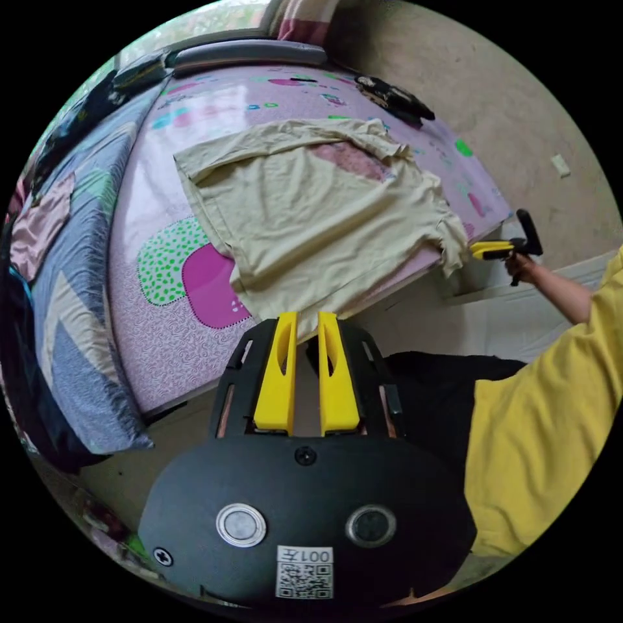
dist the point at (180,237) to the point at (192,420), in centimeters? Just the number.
97.4
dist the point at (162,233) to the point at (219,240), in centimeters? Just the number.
11.8
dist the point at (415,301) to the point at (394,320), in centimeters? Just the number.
27.9
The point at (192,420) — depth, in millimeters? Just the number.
764
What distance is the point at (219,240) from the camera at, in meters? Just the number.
0.248
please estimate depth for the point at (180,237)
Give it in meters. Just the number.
0.239
